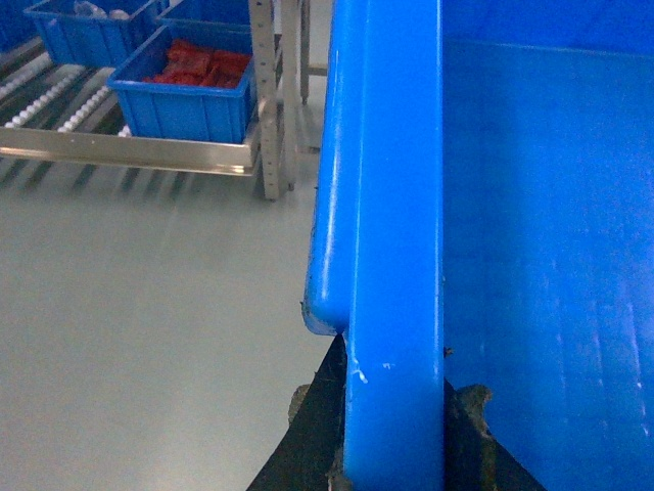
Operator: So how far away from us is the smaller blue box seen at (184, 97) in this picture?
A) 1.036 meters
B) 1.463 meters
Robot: A
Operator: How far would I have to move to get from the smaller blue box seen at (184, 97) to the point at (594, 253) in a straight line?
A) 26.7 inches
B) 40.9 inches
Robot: B
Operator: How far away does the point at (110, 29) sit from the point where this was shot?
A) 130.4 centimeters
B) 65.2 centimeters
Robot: A
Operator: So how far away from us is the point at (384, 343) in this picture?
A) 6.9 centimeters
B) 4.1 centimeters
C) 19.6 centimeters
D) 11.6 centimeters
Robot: A
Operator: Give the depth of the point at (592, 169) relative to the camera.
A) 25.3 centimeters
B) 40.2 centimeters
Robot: A
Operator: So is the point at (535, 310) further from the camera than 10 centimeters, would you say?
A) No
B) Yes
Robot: B
